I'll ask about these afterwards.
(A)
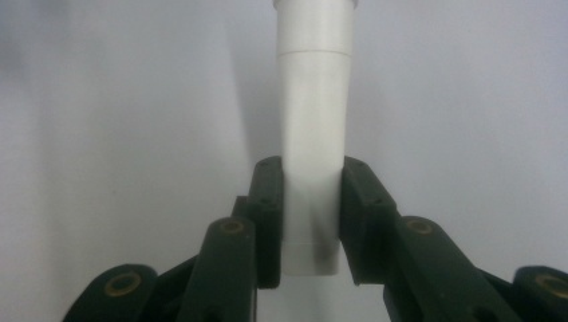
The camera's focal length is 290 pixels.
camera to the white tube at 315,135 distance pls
Around 7.6 cm.

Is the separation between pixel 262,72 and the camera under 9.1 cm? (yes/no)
no

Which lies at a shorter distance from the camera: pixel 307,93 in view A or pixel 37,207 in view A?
Pixel 307,93 in view A sits closer.

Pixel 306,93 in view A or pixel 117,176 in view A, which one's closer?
Should be pixel 306,93 in view A.

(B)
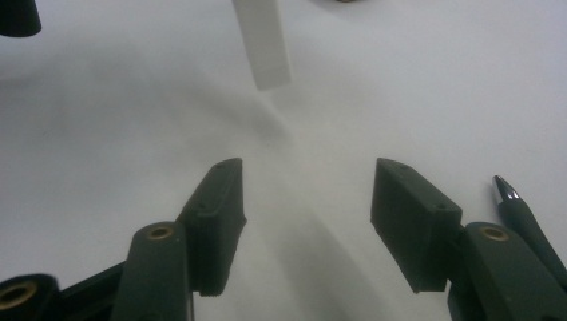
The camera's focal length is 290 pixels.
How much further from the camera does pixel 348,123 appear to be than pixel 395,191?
9.4 cm farther.

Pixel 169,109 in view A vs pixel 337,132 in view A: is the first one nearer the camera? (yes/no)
no

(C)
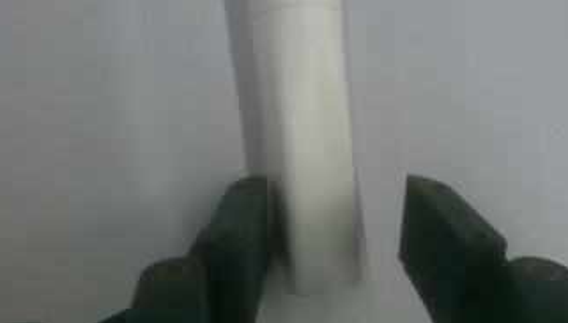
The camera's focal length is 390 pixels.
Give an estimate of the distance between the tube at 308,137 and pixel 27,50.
roughly 7.2 cm

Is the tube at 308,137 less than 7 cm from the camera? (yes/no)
no

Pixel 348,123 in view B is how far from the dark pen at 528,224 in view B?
9.8 cm

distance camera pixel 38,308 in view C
Close to 9.7 cm.

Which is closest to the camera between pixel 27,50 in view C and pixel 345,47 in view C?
That's pixel 27,50 in view C.

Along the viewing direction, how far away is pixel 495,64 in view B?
It's roughly 21.1 cm from the lens.

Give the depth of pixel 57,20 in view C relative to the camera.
About 10.0 cm.

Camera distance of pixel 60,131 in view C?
10.0 cm, roughly.

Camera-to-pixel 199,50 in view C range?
Pixel 199,50 in view C sits about 11.0 cm away.

